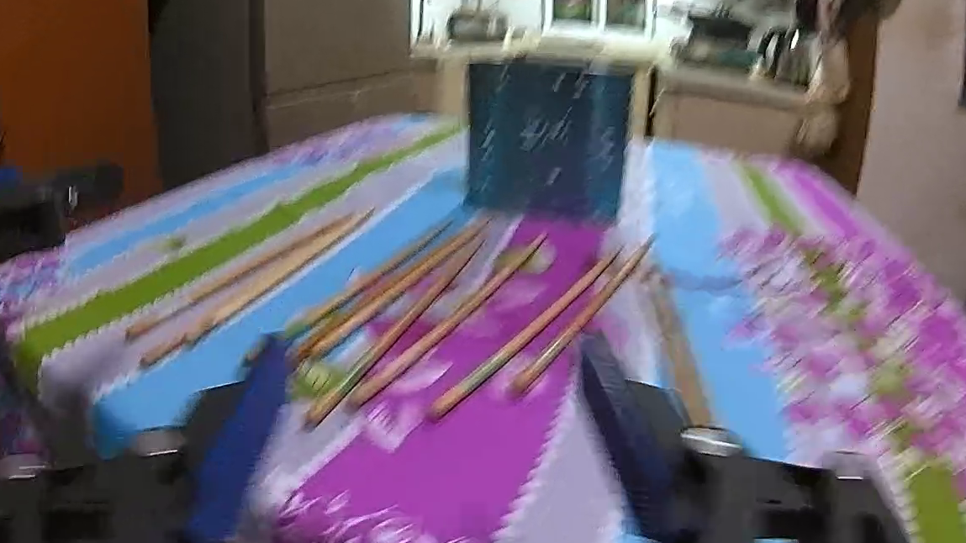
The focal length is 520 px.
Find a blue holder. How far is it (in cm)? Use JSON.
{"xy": [547, 150], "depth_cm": 43.7}
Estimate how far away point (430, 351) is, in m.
0.268
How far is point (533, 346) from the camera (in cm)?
27.3
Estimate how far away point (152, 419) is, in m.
0.202
